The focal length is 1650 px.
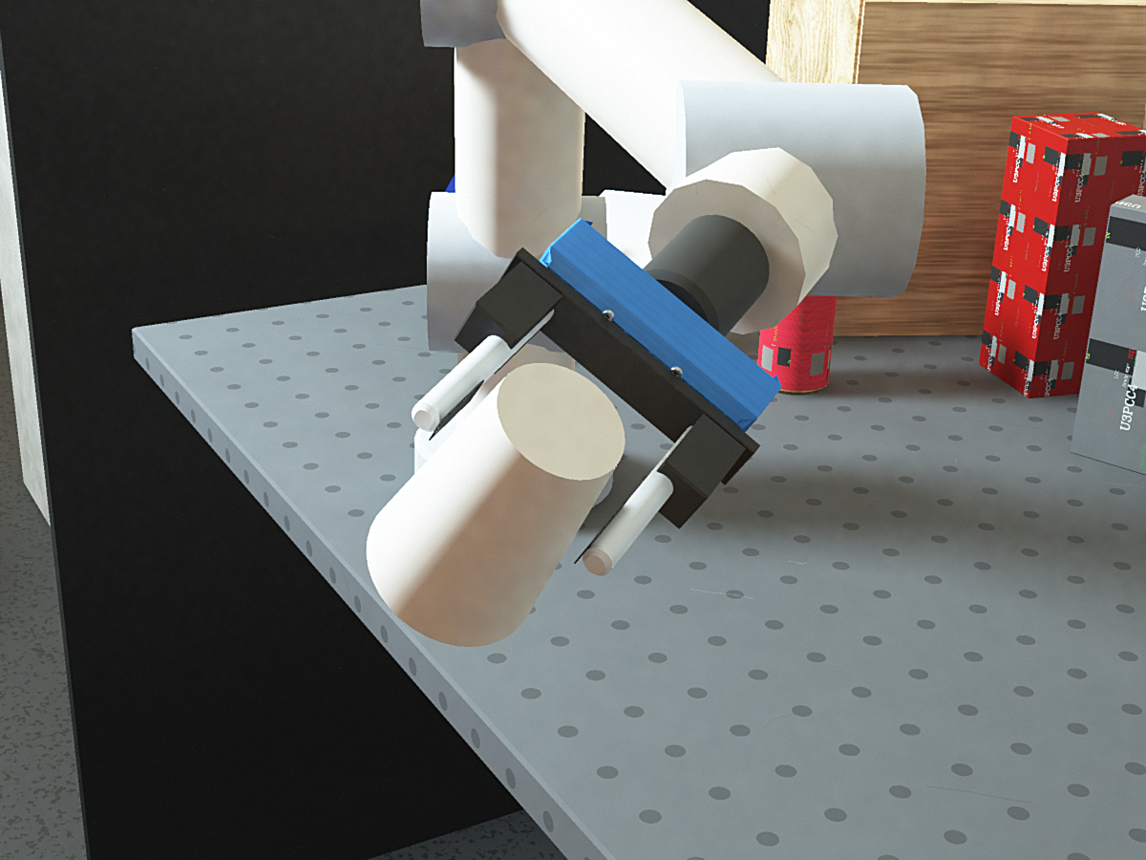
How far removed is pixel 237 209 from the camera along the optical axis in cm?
166.2

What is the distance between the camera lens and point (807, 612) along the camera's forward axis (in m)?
0.91

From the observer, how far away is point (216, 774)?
190.0 cm

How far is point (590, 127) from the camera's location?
1833mm

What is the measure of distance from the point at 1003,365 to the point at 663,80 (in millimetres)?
564

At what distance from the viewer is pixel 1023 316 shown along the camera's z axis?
1.21m

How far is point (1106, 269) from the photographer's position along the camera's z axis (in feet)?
3.51

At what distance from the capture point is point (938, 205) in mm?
1281

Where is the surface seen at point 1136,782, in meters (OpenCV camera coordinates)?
(0.266, 0.166, 0.777)

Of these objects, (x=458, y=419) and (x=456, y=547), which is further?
(x=458, y=419)

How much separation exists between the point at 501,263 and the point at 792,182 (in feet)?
0.94

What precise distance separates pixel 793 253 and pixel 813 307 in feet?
1.62

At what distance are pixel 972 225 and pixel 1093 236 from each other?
13.3 cm

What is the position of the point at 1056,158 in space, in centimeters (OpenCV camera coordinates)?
(33.7, -19.0, 114.9)

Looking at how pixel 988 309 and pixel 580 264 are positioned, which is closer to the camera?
pixel 580 264

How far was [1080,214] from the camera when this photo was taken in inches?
45.74

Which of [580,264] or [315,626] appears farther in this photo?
[315,626]
